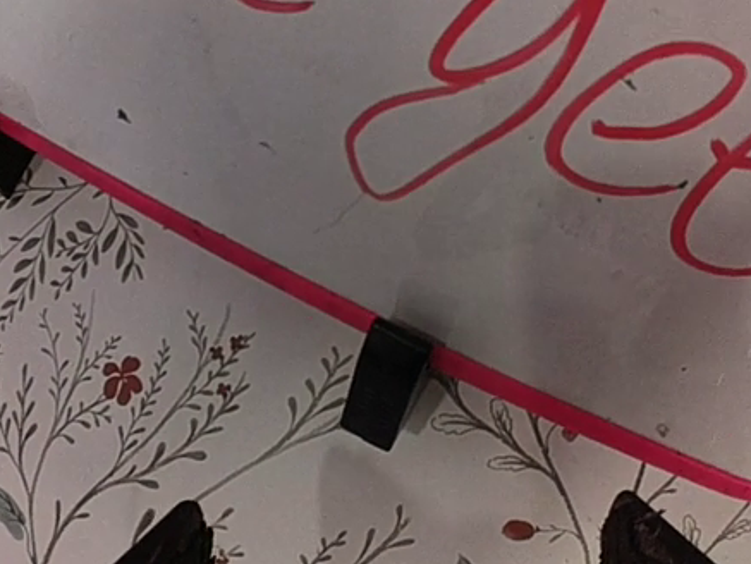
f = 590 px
Would the NumPy slice img[:, img.shape[1] // 2:] include the part of the whiteboard @ (x=573, y=100)?
[A] yes [B] no
A
Where would you grab the whiteboard @ (x=573, y=100), its left or right side, to pull it in toward the middle of the image?
[A] left [B] right
A
If you cut the picture in two and binned the half without the part of the floral cloth @ (x=64, y=372), which half, right or left, did you bin?
[A] right [B] left
A
